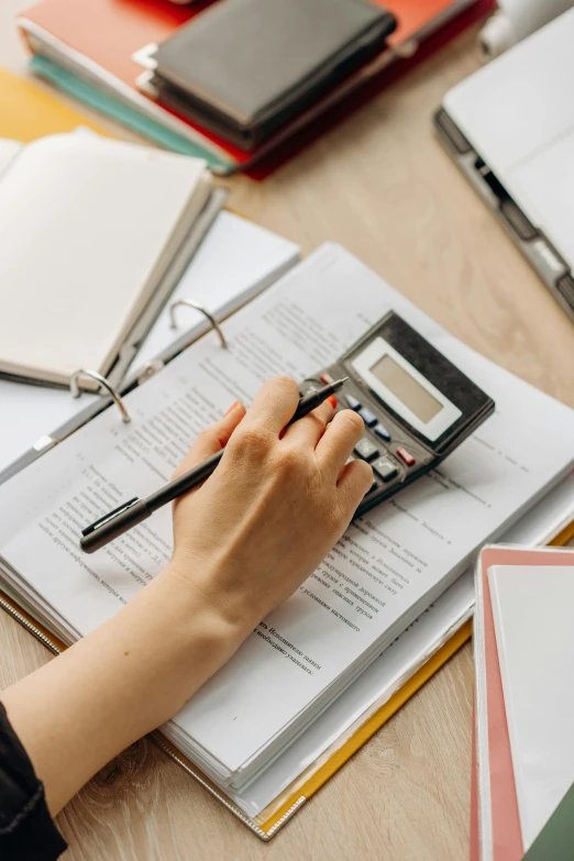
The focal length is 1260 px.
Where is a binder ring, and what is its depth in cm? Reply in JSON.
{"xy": [102, 384], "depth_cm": 59.6}
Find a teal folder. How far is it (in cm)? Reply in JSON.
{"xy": [124, 113], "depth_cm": 76.4}
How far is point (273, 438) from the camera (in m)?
0.545
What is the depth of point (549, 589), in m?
0.521
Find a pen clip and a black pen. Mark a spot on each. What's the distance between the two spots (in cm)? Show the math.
Pen clip: at (109, 516), depth ≈ 54.7 cm
Black pen: at (177, 487), depth ≈ 54.5 cm
Gap in the image plane ≈ 3.2 cm
Depth gap = 54.7 - 54.5 = 0.2 cm
Total distance = sqrt(gap in the image plane^2 + depth gap^2) = sqrt(3.2^2 + 0.2^2) = 3.2 cm
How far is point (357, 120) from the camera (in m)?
0.760
